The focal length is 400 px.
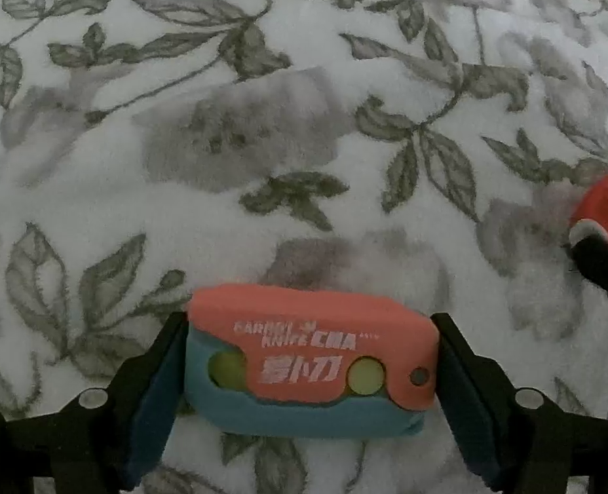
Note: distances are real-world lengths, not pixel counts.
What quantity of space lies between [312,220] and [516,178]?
0.088 metres

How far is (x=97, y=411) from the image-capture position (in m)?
0.072

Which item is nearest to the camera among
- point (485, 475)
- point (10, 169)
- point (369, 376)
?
point (485, 475)

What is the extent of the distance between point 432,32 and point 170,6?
0.415 ft

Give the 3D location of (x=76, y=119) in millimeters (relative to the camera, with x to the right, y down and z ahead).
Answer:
(-91, -49, 136)

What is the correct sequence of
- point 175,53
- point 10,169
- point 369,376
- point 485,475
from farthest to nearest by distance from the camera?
point 175,53 > point 10,169 > point 369,376 > point 485,475

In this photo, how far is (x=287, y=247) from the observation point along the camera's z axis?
132 mm

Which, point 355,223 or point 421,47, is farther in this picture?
point 421,47

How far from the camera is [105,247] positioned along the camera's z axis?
0.124m

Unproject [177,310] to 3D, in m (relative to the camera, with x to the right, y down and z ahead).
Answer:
(-0.039, 0.020, 0.122)

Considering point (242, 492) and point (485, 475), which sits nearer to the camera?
point (485, 475)

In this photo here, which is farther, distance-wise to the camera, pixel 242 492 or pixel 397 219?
pixel 397 219

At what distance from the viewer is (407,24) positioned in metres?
0.166

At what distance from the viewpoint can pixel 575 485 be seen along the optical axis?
11.6cm

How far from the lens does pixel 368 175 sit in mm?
142

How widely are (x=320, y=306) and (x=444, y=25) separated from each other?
0.154 metres

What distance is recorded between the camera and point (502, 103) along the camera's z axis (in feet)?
0.514

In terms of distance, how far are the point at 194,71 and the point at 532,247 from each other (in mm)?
153

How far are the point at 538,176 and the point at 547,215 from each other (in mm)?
17

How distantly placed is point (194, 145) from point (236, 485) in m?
0.114

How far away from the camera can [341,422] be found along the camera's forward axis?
0.102 m

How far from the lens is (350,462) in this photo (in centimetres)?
11.5

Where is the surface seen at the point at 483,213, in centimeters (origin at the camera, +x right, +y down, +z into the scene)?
(6.9, -1.2, 14.3)
